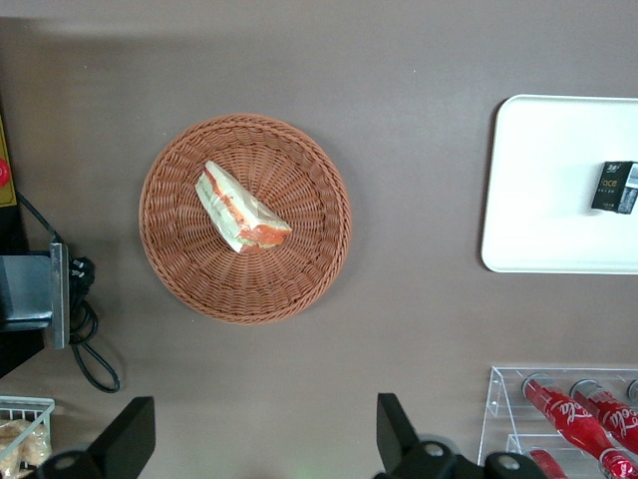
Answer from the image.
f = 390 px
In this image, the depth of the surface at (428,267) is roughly sixty-one centimetres.
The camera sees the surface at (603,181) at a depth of fifty-eight centimetres.
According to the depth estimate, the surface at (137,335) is sixty-two centimetres from the camera.
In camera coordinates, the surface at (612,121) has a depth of fifty-seven centimetres.
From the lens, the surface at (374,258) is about sixty-one centimetres away.
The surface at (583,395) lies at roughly sixty-three centimetres from the camera.
